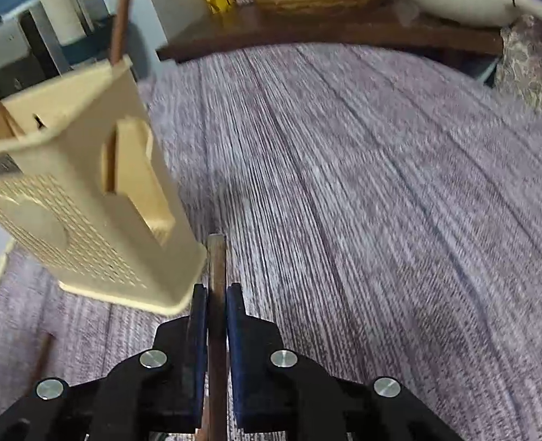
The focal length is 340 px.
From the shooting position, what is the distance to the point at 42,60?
22.78 inches

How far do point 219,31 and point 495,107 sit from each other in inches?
24.61

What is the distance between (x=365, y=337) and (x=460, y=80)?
0.36 metres

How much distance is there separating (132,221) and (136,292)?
71 mm

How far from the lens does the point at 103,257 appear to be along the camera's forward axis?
181 millimetres

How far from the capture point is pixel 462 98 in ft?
1.10

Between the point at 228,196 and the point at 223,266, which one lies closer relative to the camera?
the point at 223,266

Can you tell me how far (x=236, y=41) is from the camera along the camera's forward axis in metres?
0.65

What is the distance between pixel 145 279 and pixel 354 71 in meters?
0.38

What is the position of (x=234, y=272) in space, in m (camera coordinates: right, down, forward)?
(-0.026, 0.037, 0.238)

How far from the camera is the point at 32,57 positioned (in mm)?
558

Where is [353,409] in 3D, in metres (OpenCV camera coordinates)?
(0.021, 0.043, 0.067)

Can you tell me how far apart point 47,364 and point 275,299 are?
0.605ft

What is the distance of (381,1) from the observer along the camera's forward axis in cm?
61.9

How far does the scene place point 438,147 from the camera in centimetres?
28.7

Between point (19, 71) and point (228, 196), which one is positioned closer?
point (228, 196)

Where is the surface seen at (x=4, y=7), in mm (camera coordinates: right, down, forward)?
(-666, -560, 525)

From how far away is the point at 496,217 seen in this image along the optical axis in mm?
223

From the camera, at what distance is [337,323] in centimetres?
19.9

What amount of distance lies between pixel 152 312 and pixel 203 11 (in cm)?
97.7

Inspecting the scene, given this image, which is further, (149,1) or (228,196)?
(149,1)

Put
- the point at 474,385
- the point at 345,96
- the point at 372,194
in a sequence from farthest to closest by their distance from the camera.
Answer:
the point at 345,96 > the point at 372,194 > the point at 474,385

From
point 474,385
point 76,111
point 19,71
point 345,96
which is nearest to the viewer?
point 76,111
